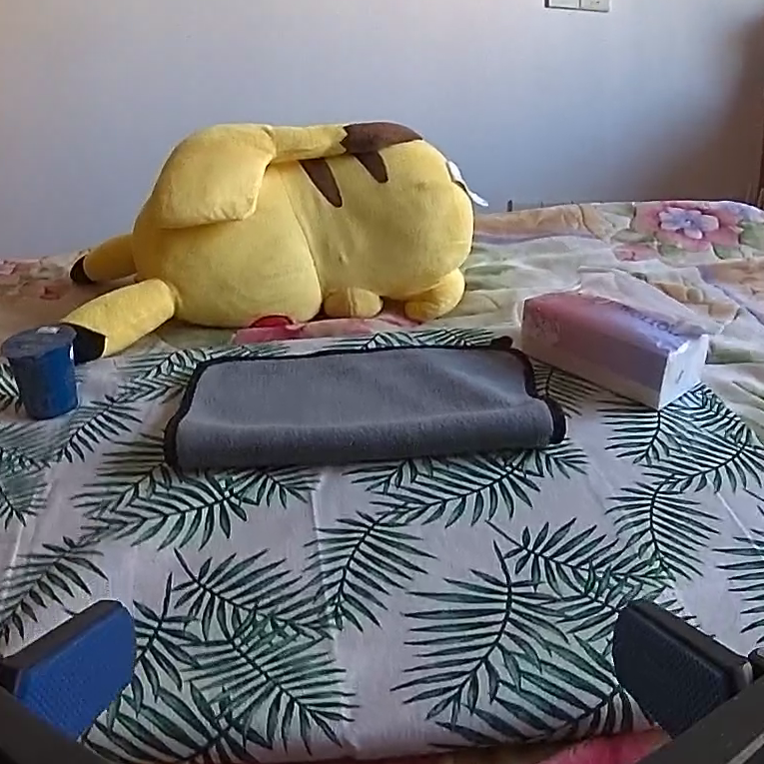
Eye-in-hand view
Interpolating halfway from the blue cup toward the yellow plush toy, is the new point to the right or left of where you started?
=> right
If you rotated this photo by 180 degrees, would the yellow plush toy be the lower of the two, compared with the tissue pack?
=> yes
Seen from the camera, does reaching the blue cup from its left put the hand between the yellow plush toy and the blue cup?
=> no
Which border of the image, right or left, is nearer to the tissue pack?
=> right
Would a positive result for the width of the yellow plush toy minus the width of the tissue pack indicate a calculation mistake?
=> no
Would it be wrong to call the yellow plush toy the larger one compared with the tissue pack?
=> no
